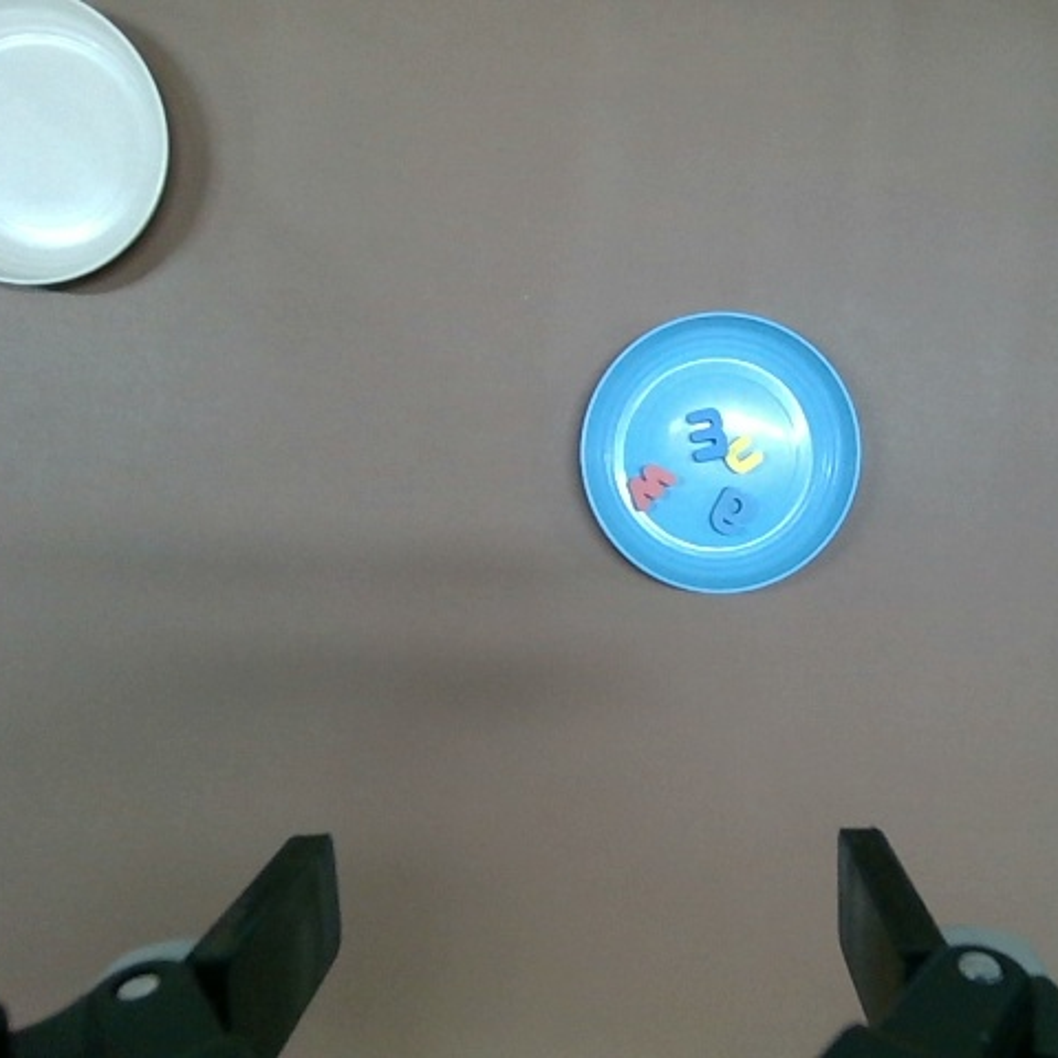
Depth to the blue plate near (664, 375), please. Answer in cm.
61.4 cm.
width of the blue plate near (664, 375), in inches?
7.8 in.
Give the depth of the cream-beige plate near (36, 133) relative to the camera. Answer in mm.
599 mm.
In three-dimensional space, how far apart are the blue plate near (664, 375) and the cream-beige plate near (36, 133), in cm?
47.7 cm.
